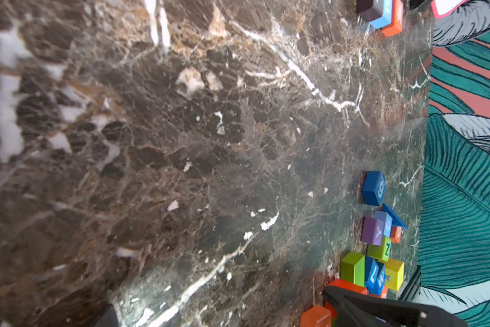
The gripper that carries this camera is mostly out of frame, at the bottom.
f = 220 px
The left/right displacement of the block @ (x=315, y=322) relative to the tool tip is 8 centimeters to the right.
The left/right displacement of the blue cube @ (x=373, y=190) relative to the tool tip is 18 centimeters to the right.
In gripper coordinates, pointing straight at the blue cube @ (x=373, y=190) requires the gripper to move down.
